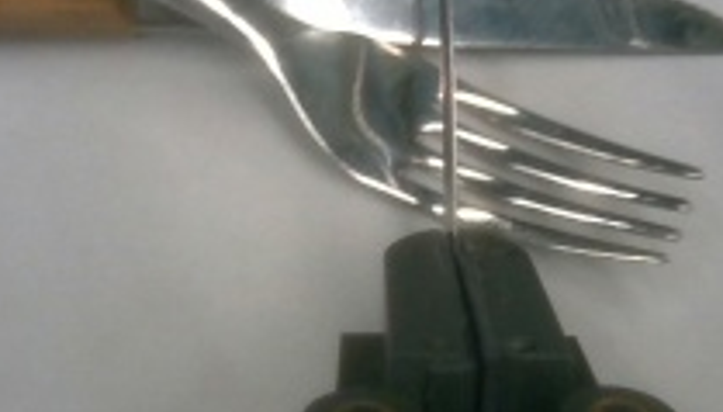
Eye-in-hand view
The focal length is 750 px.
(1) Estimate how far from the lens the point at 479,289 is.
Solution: ~3.4 inches
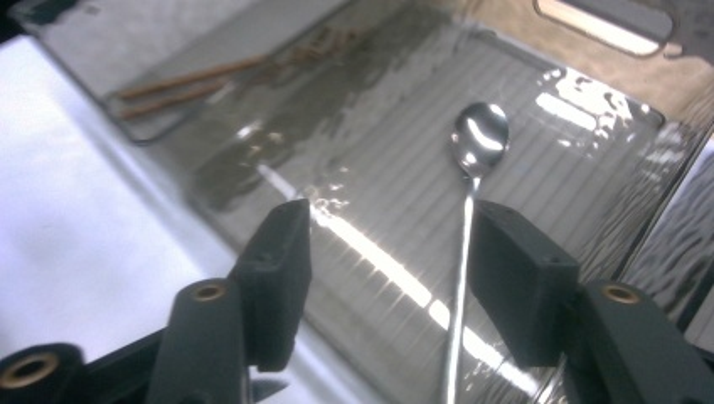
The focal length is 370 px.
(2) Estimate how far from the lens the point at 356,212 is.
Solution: ~8.9 inches
